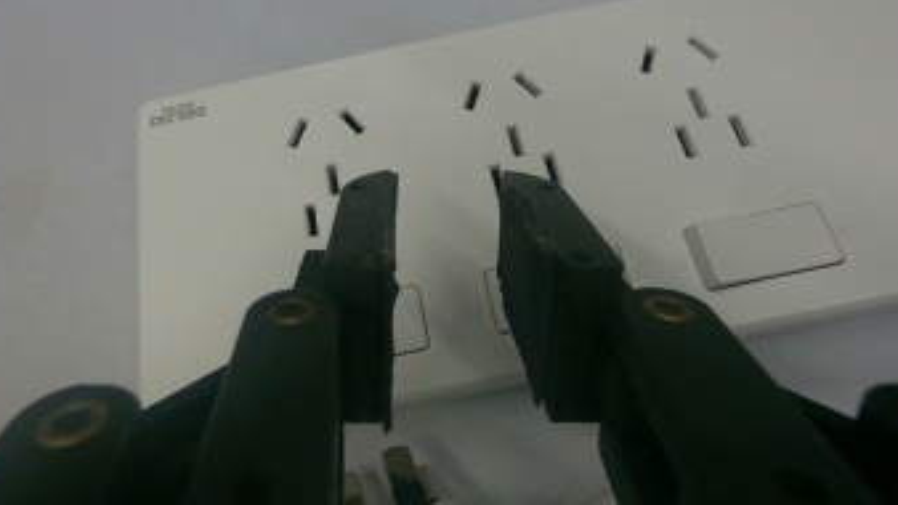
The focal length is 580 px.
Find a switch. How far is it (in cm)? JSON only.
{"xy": [777, 243], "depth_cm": 12.0}
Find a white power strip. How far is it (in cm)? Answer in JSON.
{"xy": [731, 107], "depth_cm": 13.4}
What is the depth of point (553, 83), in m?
0.14
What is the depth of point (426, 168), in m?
0.14
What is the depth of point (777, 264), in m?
0.12
